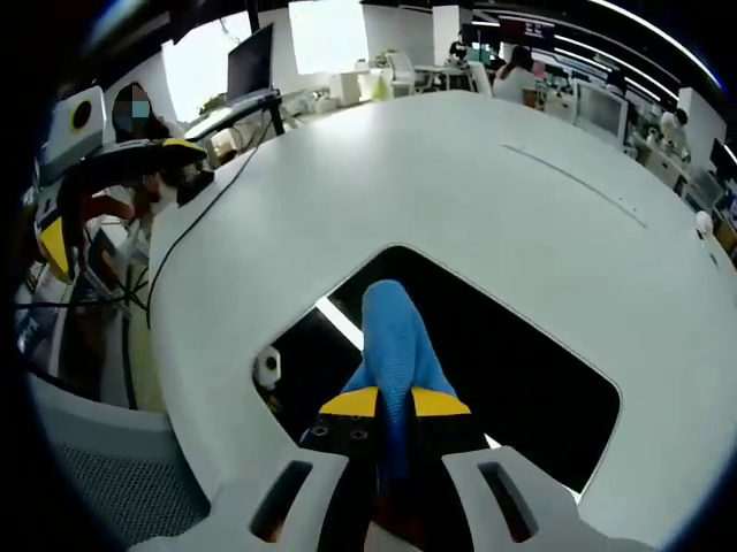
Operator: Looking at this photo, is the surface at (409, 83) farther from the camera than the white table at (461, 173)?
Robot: Yes
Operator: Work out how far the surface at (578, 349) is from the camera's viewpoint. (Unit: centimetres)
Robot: 13.1
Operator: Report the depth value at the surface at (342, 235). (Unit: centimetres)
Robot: 22.1
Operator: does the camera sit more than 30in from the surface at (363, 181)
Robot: No
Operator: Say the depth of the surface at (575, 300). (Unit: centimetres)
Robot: 15.5
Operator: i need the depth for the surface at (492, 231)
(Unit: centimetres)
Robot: 20.8
